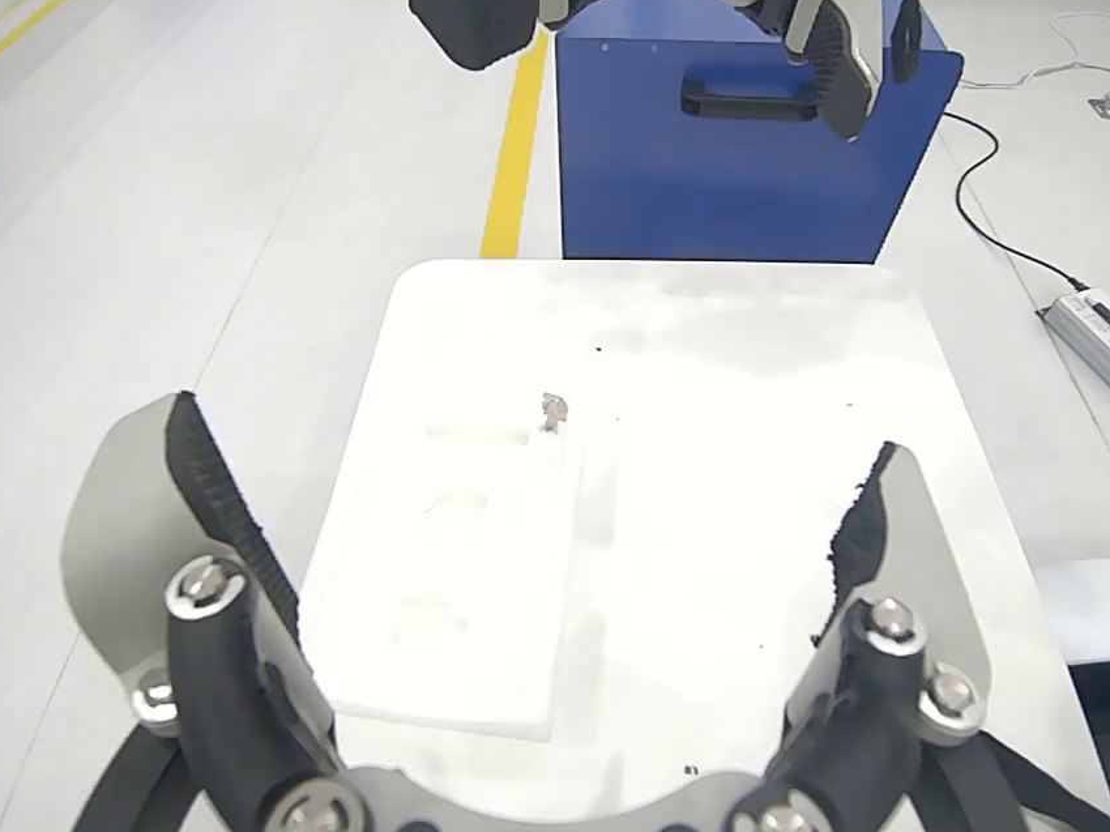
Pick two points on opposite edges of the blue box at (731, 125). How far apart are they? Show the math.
Physical span: about 40.5 cm
Edges: (557, 121), (935, 130)
Apparent span = sqrt((935 - 557)^2 + (130 - 121)^2) = 378 px
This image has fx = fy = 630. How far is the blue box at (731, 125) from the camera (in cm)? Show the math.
Distance from the camera = focal length * physical span / apparent span = 630 * 40.5 / 378 = 67.5 cm
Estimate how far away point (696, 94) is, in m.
0.638
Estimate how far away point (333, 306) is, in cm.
157.1
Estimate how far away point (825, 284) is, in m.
0.709
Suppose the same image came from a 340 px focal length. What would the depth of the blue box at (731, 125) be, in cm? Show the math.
Distance from the camera = focal length * physical span / apparent span = 340 * 40.5 / 378 = 36.4 cm
